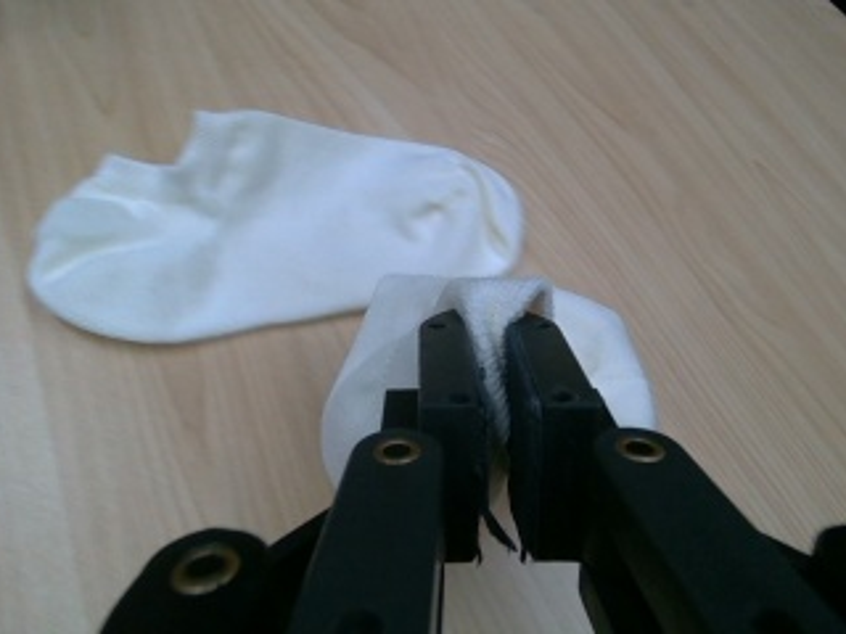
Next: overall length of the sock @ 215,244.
18.1 centimetres

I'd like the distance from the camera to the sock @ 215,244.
21.2 centimetres

